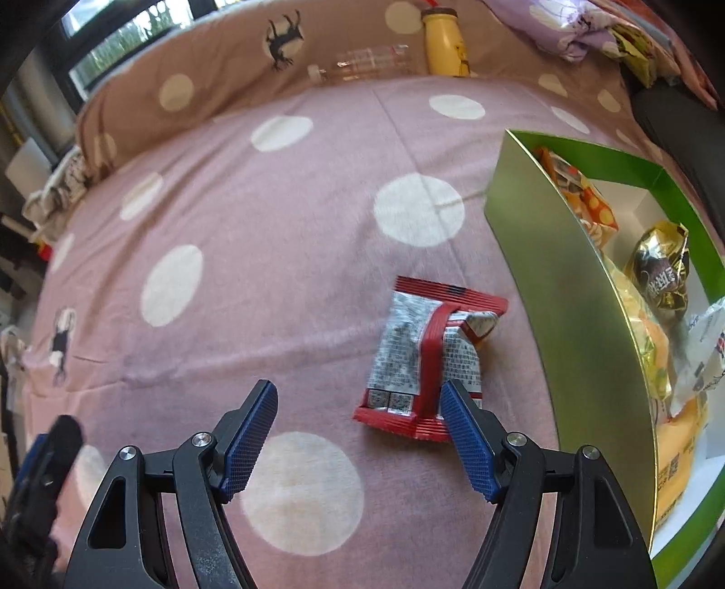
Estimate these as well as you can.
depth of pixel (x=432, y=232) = 7 in
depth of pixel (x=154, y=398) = 6 in
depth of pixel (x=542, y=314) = 5 in
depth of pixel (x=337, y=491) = 5 in
